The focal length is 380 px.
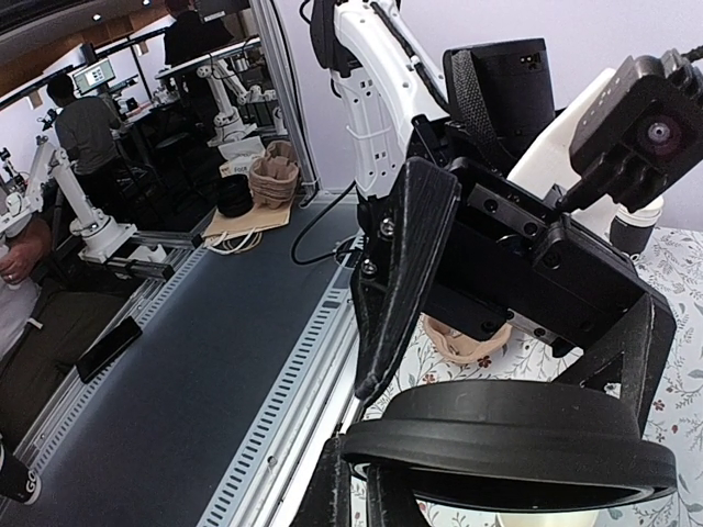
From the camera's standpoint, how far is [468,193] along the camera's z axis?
0.475 feet

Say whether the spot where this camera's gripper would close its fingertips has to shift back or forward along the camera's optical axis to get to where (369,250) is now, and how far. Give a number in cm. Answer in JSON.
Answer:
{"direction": "forward", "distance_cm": 6.1}

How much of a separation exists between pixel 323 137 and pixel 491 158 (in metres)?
0.663

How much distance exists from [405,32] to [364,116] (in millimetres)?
154

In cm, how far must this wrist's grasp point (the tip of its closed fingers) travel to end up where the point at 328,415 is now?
38.2

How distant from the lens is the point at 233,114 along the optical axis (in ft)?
4.227

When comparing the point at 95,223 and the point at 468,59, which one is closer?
the point at 468,59

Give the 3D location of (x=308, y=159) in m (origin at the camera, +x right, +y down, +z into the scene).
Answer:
(-0.105, -0.235, 0.845)

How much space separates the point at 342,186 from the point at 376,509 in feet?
2.772

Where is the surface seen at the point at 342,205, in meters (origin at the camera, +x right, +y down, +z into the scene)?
(-0.025, -0.122, 0.828)

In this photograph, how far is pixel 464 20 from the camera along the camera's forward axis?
1.759 ft

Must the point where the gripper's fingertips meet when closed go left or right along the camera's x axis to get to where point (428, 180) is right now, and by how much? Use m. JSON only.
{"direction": "right", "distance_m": 0.024}

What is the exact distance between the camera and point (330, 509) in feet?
0.201

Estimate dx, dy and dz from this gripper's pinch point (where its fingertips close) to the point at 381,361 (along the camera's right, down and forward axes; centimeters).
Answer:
(0.6, -2.6, 0.1)

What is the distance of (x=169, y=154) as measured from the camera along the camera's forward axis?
9.792 feet

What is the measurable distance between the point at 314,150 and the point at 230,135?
2.084 feet

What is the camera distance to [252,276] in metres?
0.702

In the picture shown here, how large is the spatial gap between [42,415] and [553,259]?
828mm

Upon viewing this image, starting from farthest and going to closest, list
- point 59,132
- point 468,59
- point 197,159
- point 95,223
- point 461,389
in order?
point 197,159, point 59,132, point 95,223, point 468,59, point 461,389

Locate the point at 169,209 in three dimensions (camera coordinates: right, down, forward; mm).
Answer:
(-1576, -443, 2930)

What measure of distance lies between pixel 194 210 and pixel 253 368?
8.575 feet

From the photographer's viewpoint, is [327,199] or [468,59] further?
[327,199]

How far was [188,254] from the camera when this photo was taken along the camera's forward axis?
813 mm

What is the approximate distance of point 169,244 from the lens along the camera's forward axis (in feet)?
2.806

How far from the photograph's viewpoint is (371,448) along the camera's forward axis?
0.066 meters

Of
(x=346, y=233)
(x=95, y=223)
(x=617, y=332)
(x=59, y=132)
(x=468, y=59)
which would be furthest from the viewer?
(x=59, y=132)

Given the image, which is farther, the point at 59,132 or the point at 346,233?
the point at 59,132
